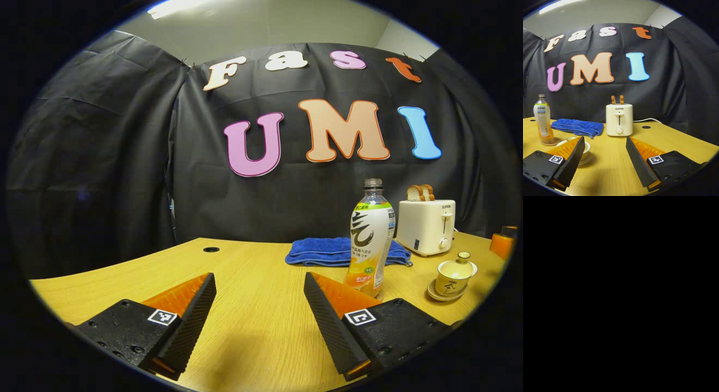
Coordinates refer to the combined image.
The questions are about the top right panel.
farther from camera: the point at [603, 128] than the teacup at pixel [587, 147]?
Yes

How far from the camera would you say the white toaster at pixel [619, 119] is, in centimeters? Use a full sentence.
The camera sees the white toaster at pixel [619, 119] at a depth of 38.2 centimeters.

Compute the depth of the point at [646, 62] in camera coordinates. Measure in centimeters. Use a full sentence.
From the lens, the point at [646, 62] is about 68.9 centimeters away.

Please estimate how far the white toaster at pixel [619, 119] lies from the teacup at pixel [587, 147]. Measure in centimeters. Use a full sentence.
As the crow flies, the white toaster at pixel [619, 119] to the teacup at pixel [587, 147] is 21.6 centimeters.

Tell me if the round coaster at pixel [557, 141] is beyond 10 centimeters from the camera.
Yes

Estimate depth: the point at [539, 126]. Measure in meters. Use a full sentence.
Along the camera's viewing axis, the point at [539, 126] is 0.195 meters out.

